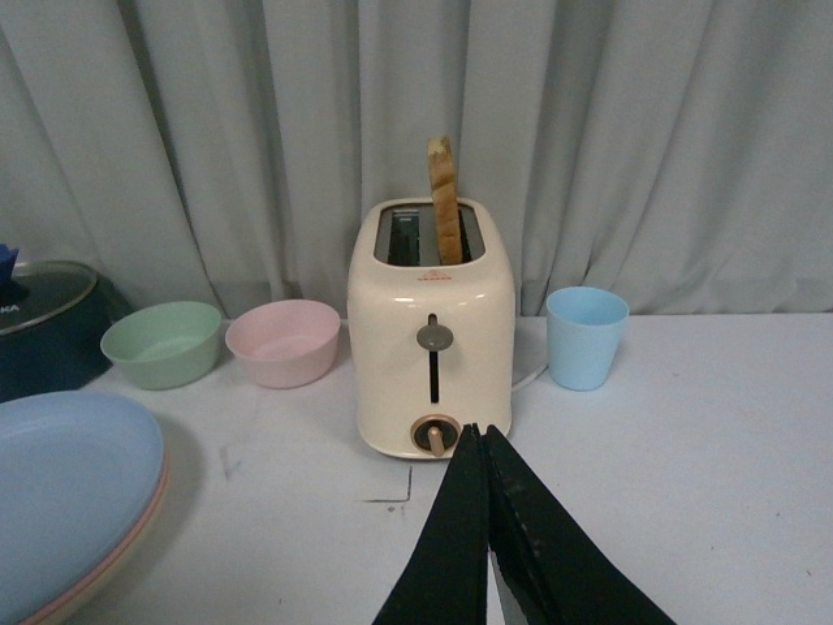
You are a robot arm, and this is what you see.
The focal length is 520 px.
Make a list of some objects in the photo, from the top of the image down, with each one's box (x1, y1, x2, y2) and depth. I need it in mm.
1. gray curtain: [0, 0, 833, 316], 502 mm
2. bread slice: [428, 135, 462, 264], 396 mm
3. cream toaster: [348, 198, 515, 458], 341 mm
4. dark pot with lid: [0, 262, 130, 402], 491 mm
5. light blue cup: [547, 286, 629, 391], 526 mm
6. pink bowl: [225, 299, 341, 388], 588 mm
7. green bowl: [100, 302, 221, 389], 587 mm
8. blue plate: [0, 391, 164, 624], 426 mm

